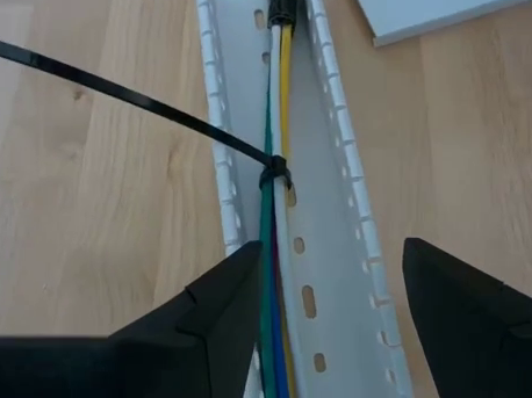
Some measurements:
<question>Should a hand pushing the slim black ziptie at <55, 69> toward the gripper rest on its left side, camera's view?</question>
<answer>yes</answer>
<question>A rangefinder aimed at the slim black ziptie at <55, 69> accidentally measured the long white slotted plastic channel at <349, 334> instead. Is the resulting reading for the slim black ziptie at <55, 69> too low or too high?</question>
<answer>too high</answer>
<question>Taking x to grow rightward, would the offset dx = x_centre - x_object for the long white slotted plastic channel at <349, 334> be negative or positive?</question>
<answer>negative</answer>
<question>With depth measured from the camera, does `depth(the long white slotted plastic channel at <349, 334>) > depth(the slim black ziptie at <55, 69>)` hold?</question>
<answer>yes</answer>
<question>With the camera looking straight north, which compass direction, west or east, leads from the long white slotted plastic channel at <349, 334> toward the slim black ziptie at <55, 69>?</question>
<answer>west</answer>
